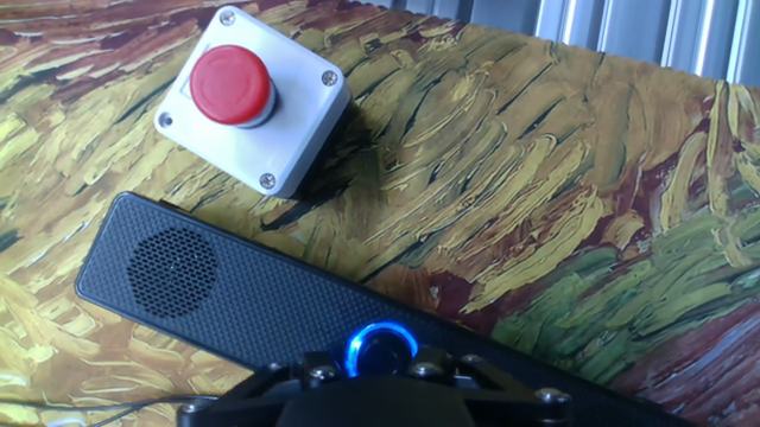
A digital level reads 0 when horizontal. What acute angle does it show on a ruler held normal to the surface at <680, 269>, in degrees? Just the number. 90
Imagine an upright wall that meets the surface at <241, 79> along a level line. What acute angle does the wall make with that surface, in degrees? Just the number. 85
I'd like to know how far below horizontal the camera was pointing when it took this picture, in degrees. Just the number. 87
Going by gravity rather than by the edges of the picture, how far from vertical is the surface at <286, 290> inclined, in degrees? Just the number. 89
